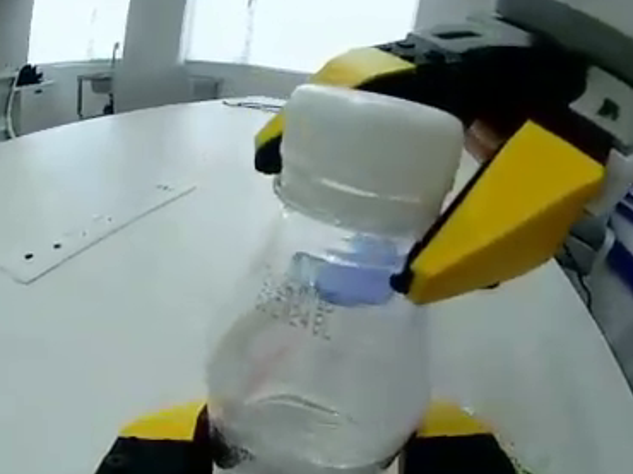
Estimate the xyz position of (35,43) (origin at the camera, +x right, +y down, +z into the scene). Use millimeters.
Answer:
(-3182, -2256, 2713)

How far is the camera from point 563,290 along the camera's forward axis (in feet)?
1.35

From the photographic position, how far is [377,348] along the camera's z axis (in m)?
0.07

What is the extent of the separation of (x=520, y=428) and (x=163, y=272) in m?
0.32

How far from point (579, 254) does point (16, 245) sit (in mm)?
2230

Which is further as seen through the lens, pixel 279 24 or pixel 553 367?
pixel 279 24

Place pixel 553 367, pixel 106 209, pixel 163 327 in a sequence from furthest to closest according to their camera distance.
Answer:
pixel 106 209 → pixel 553 367 → pixel 163 327

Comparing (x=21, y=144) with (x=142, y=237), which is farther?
(x=21, y=144)

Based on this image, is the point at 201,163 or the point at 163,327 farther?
the point at 201,163

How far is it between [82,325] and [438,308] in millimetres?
306

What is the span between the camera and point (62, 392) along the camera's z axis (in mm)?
162

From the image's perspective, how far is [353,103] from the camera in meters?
0.05

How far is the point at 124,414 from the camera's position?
0.539 ft

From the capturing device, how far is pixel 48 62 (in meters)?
2.79

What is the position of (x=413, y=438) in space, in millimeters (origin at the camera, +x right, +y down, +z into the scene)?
(27, 54, 84)

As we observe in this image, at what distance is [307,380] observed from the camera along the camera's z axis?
0.219 ft

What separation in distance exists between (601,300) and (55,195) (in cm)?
197.1

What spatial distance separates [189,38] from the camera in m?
2.47

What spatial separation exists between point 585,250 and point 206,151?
1.96 m

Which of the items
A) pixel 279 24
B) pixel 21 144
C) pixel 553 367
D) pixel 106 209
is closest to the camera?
pixel 553 367

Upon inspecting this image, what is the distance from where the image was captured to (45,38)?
2.68 meters

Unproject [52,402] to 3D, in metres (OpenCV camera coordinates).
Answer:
(-0.155, 0.097, 0.152)

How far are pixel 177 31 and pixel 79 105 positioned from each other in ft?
3.42
